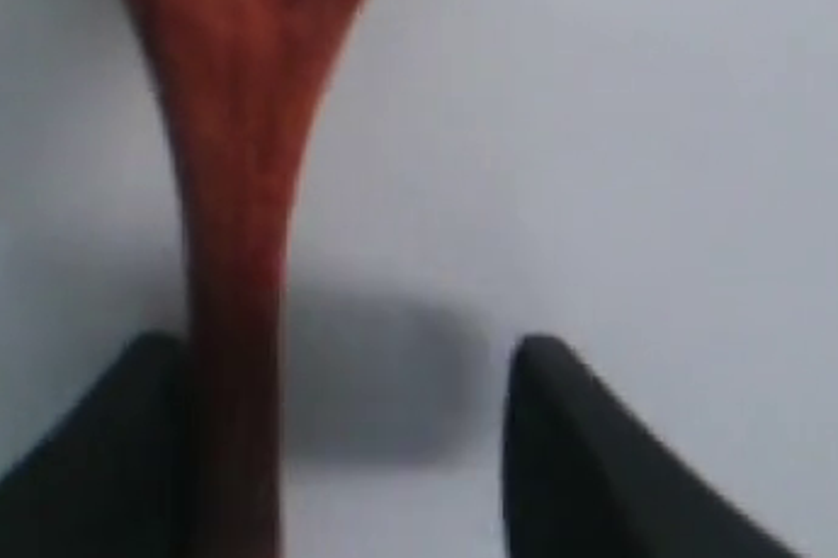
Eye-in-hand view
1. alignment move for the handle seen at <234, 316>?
In the wrist camera view, aligning the jaws with the handle seen at <234, 316> takes a move of 10 millimeters to the left and 20 millimeters up.
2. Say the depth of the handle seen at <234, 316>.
The camera is separated from the handle seen at <234, 316> by 102 millimeters.
